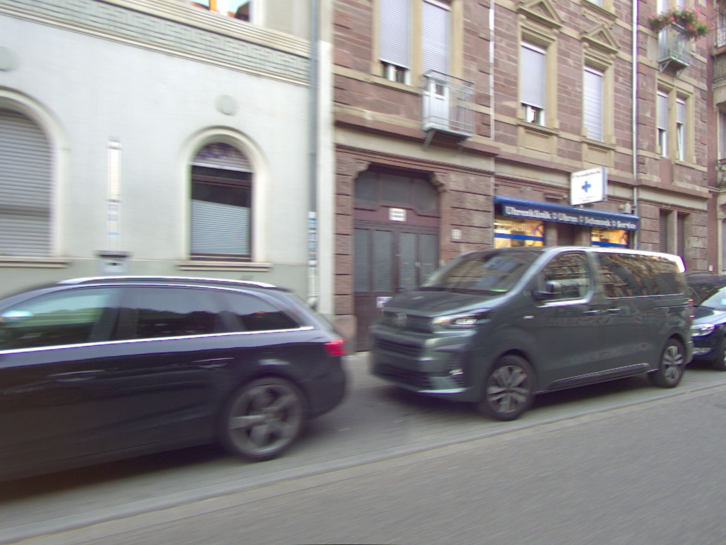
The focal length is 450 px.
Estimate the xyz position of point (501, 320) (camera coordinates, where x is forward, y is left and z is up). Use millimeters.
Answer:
(4689, -1440, -485)

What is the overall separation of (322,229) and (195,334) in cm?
483

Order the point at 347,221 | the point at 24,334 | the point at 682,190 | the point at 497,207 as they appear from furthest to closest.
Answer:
the point at 682,190 → the point at 497,207 → the point at 347,221 → the point at 24,334

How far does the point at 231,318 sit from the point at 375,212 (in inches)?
222

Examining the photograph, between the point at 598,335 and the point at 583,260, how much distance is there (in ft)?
2.92

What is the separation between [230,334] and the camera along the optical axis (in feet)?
11.2

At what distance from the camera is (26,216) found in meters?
6.02

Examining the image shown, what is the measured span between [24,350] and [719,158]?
19914 mm

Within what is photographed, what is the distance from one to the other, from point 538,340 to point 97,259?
5.35m

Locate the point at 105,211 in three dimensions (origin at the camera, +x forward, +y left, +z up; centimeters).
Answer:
(633, 370, 84)

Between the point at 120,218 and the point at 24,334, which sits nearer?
the point at 24,334

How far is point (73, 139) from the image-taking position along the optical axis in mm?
6137

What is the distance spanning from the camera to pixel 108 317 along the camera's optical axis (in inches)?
119

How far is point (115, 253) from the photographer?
577 centimetres

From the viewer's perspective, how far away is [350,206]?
8.53 meters

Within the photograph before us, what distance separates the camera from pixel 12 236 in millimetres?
5937

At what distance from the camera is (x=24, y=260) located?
5.75m

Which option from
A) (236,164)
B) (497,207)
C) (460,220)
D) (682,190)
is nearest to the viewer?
(236,164)

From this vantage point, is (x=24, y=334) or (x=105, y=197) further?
(x=105, y=197)

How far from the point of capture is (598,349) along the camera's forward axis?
544cm

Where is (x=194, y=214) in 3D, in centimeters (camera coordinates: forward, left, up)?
(734, 279, 93)

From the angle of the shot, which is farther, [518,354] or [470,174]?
[470,174]

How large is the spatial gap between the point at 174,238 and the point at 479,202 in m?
6.36
